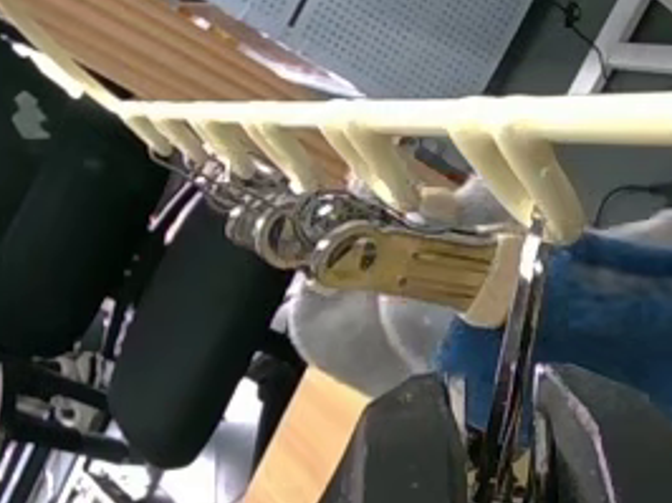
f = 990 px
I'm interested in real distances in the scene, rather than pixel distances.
Operator: Please determine how far apart the spot at pixel 397,413 and the spot at pixel 99,56 are.
Robot: around 33.1 centimetres
Operator: In this picture, how far from the camera is the spot at pixel 582,377?
Robot: around 9.0 centimetres
Operator: what's the real distance the spot at pixel 637,413 to the spot at pixel 584,468
Robot: around 0.7 centimetres
Operator: Say the depth of the spot at pixel 428,463.
Robot: around 7.7 centimetres
Operator: Which has more distance from the camera: the spot at pixel 584,468 or the spot at pixel 39,21?
Robot: the spot at pixel 39,21
Operator: Does the spot at pixel 99,56 or the spot at pixel 637,413 sit farther from the camera?
Robot: the spot at pixel 99,56
